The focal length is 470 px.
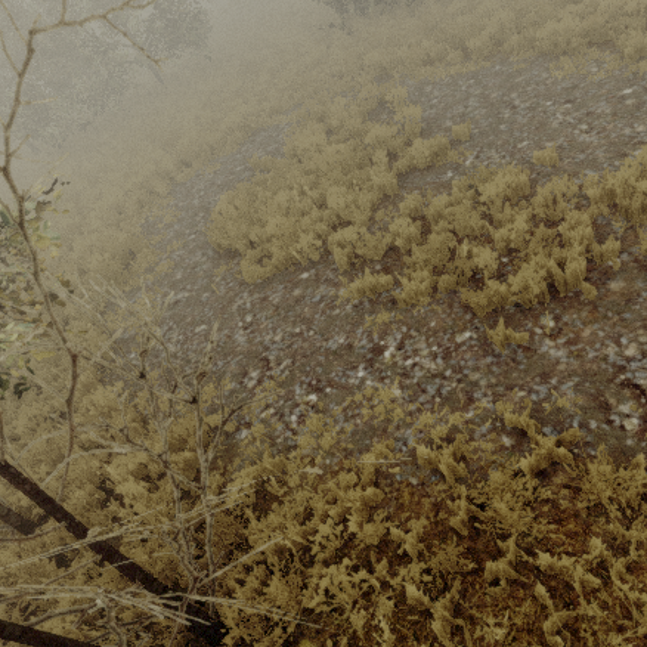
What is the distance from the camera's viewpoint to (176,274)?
11044mm

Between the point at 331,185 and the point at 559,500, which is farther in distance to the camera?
the point at 331,185

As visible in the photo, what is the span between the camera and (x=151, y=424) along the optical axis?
24.1 feet

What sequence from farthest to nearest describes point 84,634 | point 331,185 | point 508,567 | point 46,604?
point 331,185 → point 46,604 → point 84,634 → point 508,567

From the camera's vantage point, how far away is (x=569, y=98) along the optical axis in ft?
31.4

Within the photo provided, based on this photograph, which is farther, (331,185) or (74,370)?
(331,185)

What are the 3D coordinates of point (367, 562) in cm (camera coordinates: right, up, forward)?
(44, -239, 459)

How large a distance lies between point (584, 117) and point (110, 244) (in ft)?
36.7

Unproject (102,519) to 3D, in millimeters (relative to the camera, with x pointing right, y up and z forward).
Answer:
(-2848, -2555, 6234)

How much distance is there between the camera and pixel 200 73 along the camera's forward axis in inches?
1014

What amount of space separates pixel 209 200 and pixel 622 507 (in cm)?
1231

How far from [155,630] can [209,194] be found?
11.4 metres

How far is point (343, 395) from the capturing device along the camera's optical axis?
6319 mm

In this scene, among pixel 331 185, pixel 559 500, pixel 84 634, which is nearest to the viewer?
pixel 559 500

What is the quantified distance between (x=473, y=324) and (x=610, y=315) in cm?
163

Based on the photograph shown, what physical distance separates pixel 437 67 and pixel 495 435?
12.5 metres

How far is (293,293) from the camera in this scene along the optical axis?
857 cm

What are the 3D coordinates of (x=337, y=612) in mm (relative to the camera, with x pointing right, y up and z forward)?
(142, -2753, 4372)

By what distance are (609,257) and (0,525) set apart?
8815 millimetres

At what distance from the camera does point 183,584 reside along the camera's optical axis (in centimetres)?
492

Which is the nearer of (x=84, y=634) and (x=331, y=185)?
(x=84, y=634)

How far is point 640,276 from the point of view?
5.68 metres

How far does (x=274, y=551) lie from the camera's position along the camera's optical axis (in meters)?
4.87
